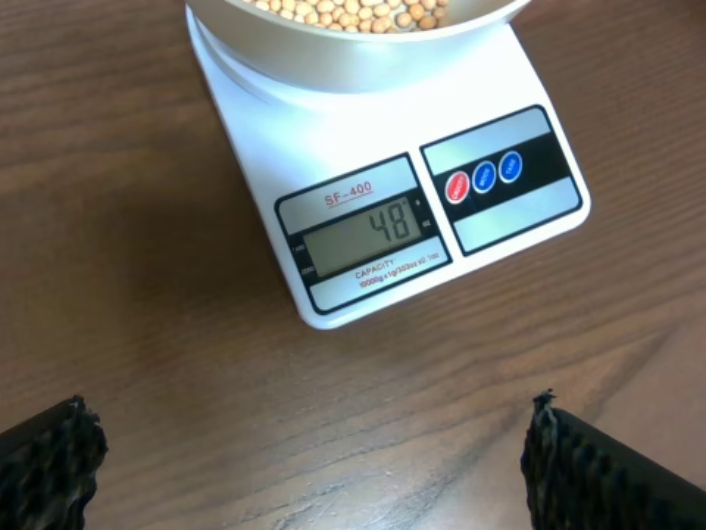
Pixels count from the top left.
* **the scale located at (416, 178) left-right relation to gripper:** right
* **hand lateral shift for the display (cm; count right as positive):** 2.9
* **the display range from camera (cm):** 21.7
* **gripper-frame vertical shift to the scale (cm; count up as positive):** 1.1
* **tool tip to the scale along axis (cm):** 14.5
